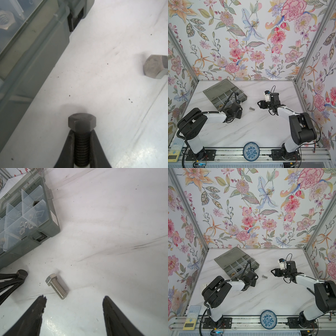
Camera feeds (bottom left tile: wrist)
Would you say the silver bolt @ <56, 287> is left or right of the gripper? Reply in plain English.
Relative to the end effector, the silver bolt @ <56, 287> falls on the left.

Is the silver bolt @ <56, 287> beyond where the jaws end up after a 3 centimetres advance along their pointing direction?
yep

